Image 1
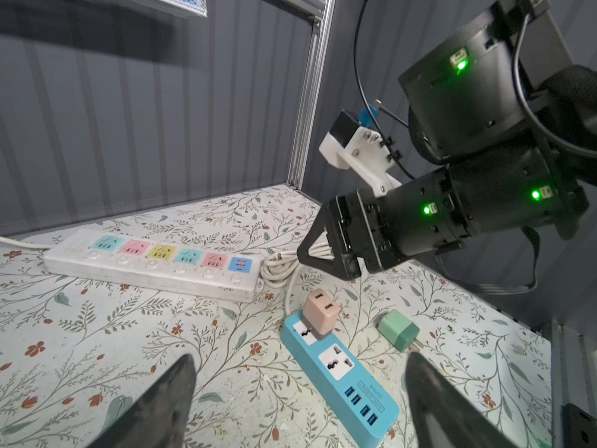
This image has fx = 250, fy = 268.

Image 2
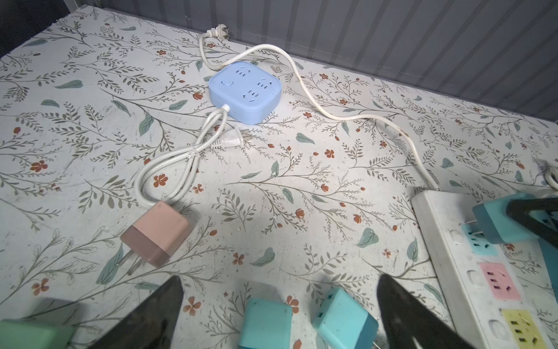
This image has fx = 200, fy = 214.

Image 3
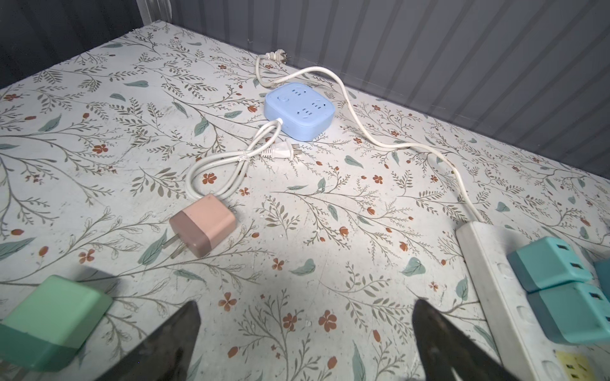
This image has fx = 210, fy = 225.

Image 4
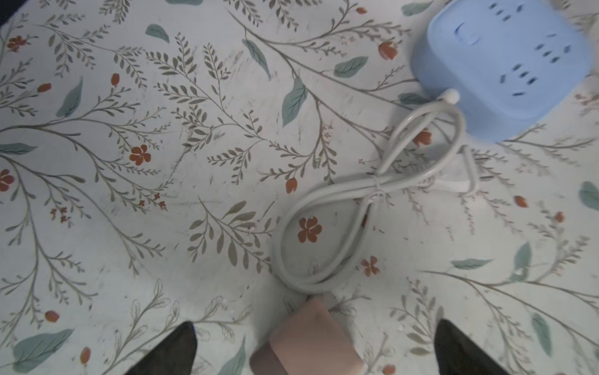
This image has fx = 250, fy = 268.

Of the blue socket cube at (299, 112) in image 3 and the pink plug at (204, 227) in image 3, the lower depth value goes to the pink plug.
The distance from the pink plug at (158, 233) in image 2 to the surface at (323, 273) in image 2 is 17.2 cm.
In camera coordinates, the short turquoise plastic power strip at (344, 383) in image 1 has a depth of 28.4 cm.
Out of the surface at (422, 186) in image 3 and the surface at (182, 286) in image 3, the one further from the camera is the surface at (422, 186) in image 3.
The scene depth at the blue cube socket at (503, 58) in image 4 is 16.0 cm.
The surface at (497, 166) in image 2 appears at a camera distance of 36.3 cm.
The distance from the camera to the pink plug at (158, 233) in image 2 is 18.3 cm.
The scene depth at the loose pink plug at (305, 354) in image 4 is 12.2 cm.
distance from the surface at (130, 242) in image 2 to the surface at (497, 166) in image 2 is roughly 57.6 cm
